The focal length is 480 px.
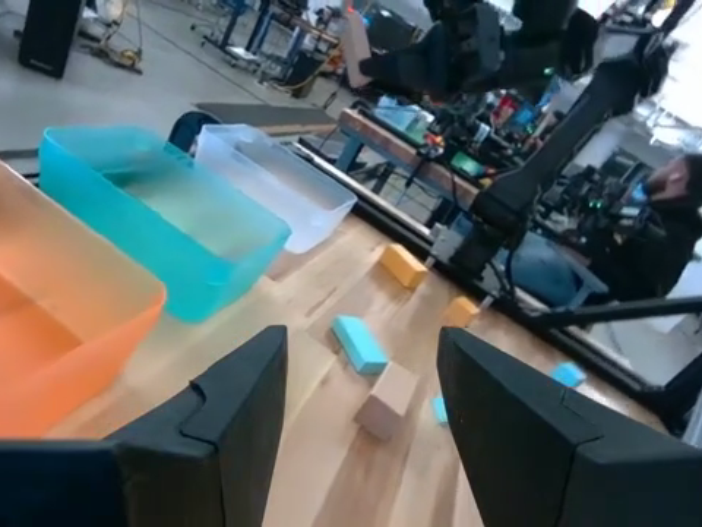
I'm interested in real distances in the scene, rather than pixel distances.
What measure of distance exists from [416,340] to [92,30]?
4.601 meters

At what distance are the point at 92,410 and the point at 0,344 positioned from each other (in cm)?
6.5

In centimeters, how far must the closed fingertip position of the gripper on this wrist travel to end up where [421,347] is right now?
42.4

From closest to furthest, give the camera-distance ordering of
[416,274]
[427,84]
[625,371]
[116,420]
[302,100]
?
[116,420]
[427,84]
[416,274]
[625,371]
[302,100]

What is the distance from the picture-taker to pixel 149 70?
3914 mm

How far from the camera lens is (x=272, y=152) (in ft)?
2.158

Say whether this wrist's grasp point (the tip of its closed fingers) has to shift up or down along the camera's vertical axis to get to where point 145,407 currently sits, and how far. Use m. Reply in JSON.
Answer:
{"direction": "down", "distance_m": 0.066}

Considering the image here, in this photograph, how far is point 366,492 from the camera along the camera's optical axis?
0.310 m

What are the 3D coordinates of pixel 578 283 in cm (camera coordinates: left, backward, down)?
(-33.7, -71.7, 2.9)

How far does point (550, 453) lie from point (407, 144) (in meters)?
1.874

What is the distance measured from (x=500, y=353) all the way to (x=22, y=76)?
3.530 metres

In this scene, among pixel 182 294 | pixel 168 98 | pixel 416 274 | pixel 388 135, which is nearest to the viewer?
pixel 182 294

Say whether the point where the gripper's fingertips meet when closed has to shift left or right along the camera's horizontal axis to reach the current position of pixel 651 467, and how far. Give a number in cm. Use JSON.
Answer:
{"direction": "right", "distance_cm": 2.5}

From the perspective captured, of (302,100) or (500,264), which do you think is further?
(302,100)

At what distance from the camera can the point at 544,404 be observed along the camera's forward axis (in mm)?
71

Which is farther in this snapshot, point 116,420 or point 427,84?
point 427,84

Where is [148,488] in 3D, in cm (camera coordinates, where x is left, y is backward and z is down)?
(1.7, -3.9, 1.9)

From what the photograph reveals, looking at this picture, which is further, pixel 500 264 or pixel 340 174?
pixel 340 174

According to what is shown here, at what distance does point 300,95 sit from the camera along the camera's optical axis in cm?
500.8

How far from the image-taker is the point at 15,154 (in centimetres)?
212.3

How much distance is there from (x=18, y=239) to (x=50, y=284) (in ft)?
0.116

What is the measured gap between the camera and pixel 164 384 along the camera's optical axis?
296mm

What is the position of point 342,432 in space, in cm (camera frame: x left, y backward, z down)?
(0.6, -34.6, 12.4)

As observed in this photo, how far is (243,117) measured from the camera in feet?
12.616

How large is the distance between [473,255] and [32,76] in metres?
3.210

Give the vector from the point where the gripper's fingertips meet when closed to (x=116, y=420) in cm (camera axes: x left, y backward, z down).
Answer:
(13.6, -14.7, 6.8)

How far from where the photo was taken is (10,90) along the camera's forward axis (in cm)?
253.4
